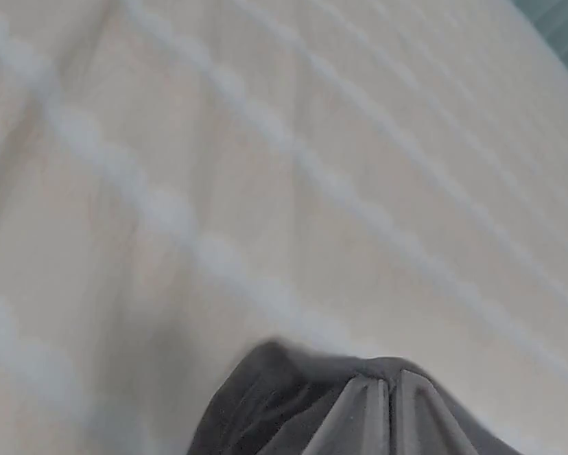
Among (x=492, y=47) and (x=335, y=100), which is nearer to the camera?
(x=335, y=100)

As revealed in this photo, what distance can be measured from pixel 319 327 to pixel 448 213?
0.441 feet

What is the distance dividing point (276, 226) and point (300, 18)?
0.173m

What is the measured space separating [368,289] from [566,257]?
273 millimetres

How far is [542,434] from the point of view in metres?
0.186

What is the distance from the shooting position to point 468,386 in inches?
7.09

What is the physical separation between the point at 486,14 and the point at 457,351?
67.1cm

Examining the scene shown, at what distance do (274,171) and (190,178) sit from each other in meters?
0.043

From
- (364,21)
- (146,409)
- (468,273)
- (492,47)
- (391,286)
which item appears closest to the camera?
(146,409)

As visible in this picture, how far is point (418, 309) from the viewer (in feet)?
0.620

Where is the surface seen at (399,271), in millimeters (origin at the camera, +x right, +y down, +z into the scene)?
(64, 26, 193)

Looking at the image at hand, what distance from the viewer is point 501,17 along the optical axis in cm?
61.7

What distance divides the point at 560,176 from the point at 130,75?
19.04 inches

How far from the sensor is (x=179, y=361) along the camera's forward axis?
132 mm

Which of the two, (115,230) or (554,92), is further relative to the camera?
(554,92)

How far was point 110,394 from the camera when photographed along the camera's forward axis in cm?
11.8

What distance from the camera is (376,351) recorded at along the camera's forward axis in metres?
0.167

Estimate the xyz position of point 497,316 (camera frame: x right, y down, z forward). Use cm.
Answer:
(14.2, 6.5, 21.2)

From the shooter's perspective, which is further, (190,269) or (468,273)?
(468,273)

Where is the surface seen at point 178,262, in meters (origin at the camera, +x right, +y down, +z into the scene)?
(-0.042, 0.014, 0.146)

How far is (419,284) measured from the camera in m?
0.196

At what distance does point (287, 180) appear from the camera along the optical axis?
0.184 metres

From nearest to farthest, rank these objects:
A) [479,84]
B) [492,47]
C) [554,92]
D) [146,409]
[146,409] < [479,84] < [492,47] < [554,92]
